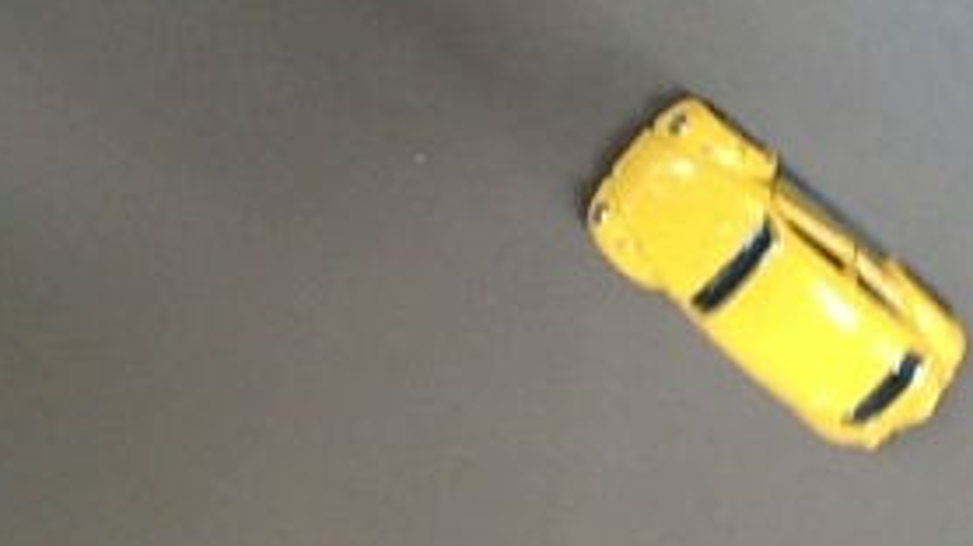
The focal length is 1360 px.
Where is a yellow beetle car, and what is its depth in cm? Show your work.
Position in the image: (701, 215)
Endpoints: (623, 152), (932, 405)
Apparent size = √((932 - 623)² + (405 - 152)²) = 399 px
Physical size ≈ 9.8 cm
Depth = focal length × physical size / apparent size = 1360 × 9.8 / 399 = 33.4 cm
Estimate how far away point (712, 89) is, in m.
0.356
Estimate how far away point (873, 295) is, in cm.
32.8
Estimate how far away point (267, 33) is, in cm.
36.0
